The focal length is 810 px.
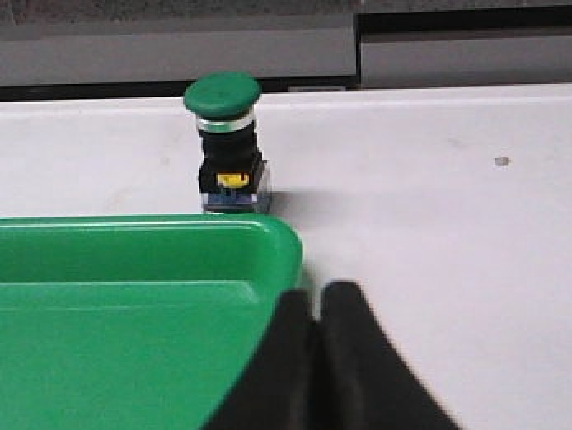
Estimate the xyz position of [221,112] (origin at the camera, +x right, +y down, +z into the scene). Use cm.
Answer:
(-3.1, -4.9, 38.7)

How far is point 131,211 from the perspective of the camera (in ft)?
1.505

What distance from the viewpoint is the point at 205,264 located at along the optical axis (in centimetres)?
39.8

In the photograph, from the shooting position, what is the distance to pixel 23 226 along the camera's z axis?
408 mm

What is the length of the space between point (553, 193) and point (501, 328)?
107 mm

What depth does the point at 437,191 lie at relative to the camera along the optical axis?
44.2 cm

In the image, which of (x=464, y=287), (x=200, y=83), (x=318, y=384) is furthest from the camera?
(x=200, y=83)

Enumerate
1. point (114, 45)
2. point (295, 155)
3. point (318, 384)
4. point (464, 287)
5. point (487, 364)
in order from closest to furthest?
point (318, 384) → point (487, 364) → point (464, 287) → point (295, 155) → point (114, 45)

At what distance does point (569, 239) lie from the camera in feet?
1.307

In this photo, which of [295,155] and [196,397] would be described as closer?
[196,397]

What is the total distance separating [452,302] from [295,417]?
301 millimetres

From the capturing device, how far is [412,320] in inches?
14.40

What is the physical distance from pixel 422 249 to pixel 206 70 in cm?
23.2

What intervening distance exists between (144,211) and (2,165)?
11.8 cm

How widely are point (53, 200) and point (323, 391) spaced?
0.412 metres

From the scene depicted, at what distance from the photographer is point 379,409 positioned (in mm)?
82

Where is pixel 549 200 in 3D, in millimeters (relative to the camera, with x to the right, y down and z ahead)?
(139, -8, 426)

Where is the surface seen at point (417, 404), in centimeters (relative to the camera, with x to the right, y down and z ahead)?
(1.3, 1.9, 8.3)

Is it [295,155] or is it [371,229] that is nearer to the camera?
[371,229]

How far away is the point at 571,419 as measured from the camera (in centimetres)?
31.6

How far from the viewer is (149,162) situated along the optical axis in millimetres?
500

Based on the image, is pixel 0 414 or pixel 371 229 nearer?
pixel 0 414

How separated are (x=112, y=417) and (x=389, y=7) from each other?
0.970 feet
